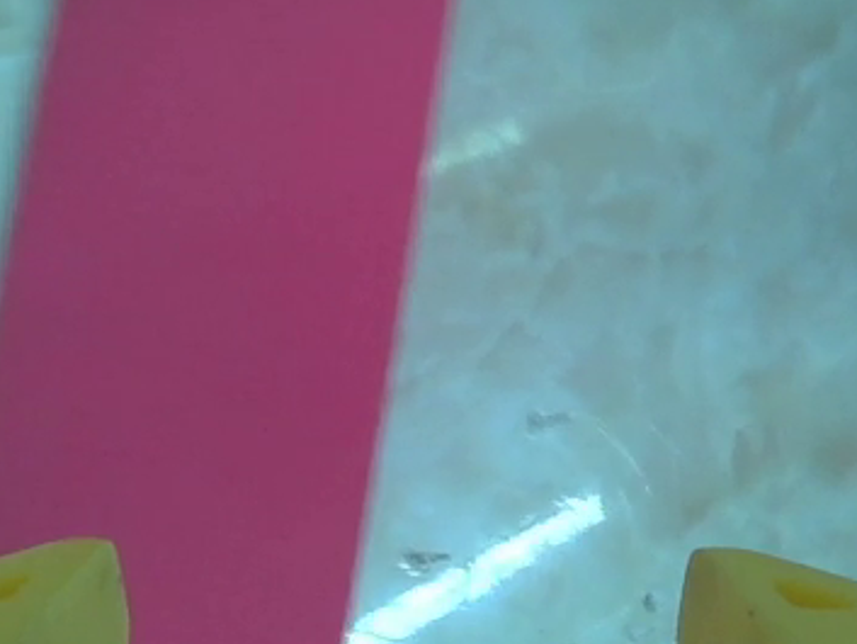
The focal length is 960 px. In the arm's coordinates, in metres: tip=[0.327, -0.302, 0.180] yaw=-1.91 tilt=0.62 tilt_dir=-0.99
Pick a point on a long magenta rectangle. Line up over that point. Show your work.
Long magenta rectangle: pixel (200, 287)
Going straight down, the gripper lands at: (158, 395)
Offset right in the picture ~ 0.010 m
Offset up in the picture ~ 0.027 m
Picture right, in the arm's axes = (cos(yaw), sin(yaw)) = (cos(-1.91), sin(-1.91)) = (-0.333, -0.943)
Picture up, in the arm's axes = (-sin(yaw), cos(yaw)) = (0.943, -0.333)
Move = offset right * picture right + offset up * picture up = 0.010 * (-0.333, -0.943) + 0.027 * (0.943, -0.333) = (0.022, -0.018) m
Goal = tip + move = (0.327, -0.302) + (0.022, -0.018) = (0.349, -0.320) m
Distance to move = sqrt(0.022**2 + (-0.018)**2) = 0.028 m
Lined up already (within 0.02 m)? 0.028 >= 0.02, so no
